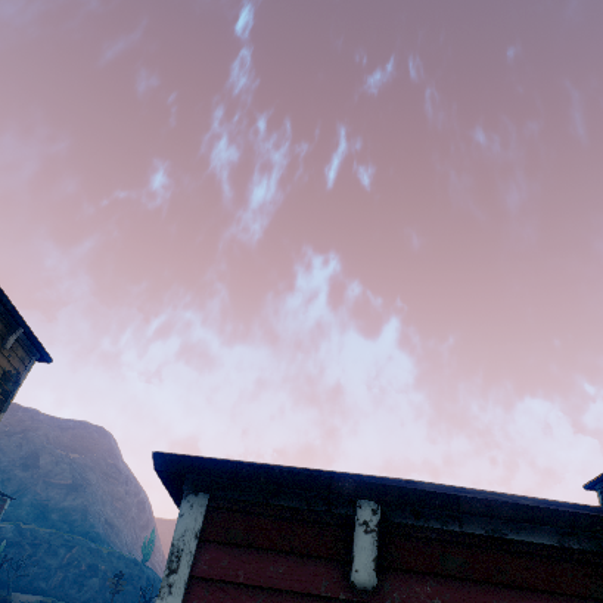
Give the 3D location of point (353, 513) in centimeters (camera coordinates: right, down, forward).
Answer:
(36, 146, 321)

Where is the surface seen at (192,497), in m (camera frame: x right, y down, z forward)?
(-0.74, 1.35, 3.24)

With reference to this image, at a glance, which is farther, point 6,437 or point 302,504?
point 6,437

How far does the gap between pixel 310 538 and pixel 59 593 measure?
5719 cm

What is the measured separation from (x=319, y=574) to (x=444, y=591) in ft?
2.63

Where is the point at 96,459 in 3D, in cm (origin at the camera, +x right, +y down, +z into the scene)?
(-3399, 2642, 7900)

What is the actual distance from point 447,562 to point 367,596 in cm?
58

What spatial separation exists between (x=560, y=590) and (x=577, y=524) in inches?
16.9

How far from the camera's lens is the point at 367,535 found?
9.95 feet

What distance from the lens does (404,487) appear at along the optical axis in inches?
122

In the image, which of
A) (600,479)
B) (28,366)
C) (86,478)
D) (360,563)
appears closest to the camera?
(360,563)

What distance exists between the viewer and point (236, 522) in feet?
10.4

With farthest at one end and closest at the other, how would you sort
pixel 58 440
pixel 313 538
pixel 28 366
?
1. pixel 58 440
2. pixel 28 366
3. pixel 313 538

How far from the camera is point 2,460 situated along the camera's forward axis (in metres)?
66.1

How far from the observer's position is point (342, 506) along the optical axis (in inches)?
127

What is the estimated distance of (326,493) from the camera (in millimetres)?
3098

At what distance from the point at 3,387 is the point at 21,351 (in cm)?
82

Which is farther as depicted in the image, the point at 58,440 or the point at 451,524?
the point at 58,440

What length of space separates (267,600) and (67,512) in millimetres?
72158

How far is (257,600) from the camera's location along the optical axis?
2903 mm

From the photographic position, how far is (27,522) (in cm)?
5803

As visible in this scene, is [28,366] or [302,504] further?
[28,366]

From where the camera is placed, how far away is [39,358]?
11.0 m
